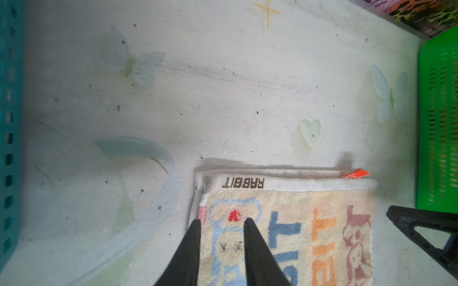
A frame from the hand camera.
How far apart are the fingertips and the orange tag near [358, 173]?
22.4 cm
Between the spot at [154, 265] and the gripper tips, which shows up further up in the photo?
the gripper tips
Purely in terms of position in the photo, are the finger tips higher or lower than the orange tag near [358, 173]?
lower
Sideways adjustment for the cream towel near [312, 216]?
10.9 cm to the right
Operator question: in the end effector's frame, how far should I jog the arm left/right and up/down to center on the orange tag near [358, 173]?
18.7 cm to the right, then 5.1 cm down
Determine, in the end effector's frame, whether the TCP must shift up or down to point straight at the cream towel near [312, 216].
down
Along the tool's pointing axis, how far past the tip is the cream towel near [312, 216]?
7.1 cm
